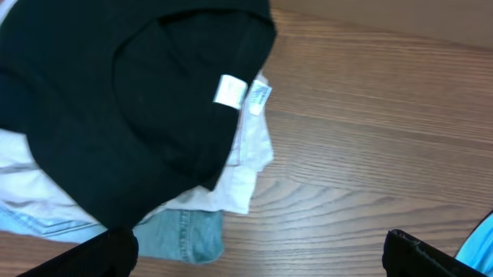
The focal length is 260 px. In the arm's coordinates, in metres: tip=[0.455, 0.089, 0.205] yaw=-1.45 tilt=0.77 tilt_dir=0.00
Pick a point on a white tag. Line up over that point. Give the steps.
White tag: at (231, 90)
Spot straight below the gripper: (236, 233)
Gap right in the picture ~ -0.013 m
Gap up in the picture ~ 0.120 m
Picture right, in the arm's axes = (cos(yaw), sin(yaw)) = (cos(-1.45), sin(-1.45)) = (0.121, -0.993)
Picture up, in the arm's axes = (-sin(yaw), cos(yaw)) = (0.993, 0.121)
Move = gap right * picture right + gap up * picture up = -0.013 * (0.121, -0.993) + 0.120 * (0.993, 0.121) = (0.118, 0.027) m
Goal = tip + move = (0.455, 0.089) + (0.118, 0.027) = (0.573, 0.116) m
Distance to move = sqrt(0.118**2 + 0.027**2) = 0.121 m
Already lined up (within 0.02 m)? 0.121 >= 0.02, so no
